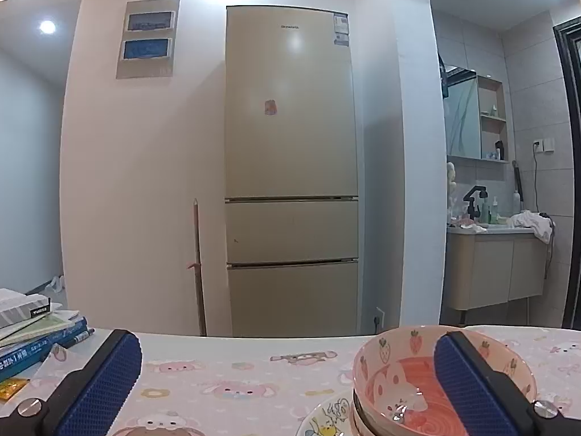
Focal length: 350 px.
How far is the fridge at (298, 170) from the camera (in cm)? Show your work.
Actual size ≈ 51.0 cm
Edge pixels: (225, 171), (357, 170)
Size in pixels = √((357 - 225)² + (171 - 170)²) = 132 px
Depth = focal length × actual size / size in pixels = 350 × 51.0 / 132 = 135.2 cm
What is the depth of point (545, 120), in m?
1.768
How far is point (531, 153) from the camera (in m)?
1.932
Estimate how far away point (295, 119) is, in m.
1.297
